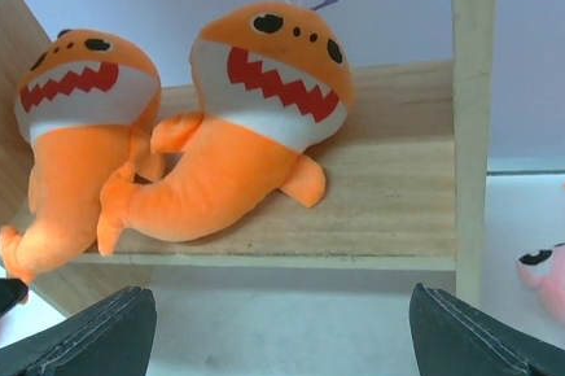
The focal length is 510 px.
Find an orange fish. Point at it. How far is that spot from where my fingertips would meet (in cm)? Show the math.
Where the fingertips would meet: at (272, 290), depth ≈ 14.9 cm
Orange fish: at (272, 71), depth ≈ 34.0 cm
Ahead = object depth - fingertip depth = 34.0 - 14.9 = 19.1 cm
Right of the fingertips ≈ -0.3 cm
Down from the fingertips ≈ -12.2 cm
Straight-line distance = √(ahead² + right² + down²) = √(19.1² + (-0.3)² + (-12.2)²) = 22.7 cm
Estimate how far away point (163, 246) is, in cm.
37.8
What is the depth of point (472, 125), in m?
0.225
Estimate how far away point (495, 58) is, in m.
0.521
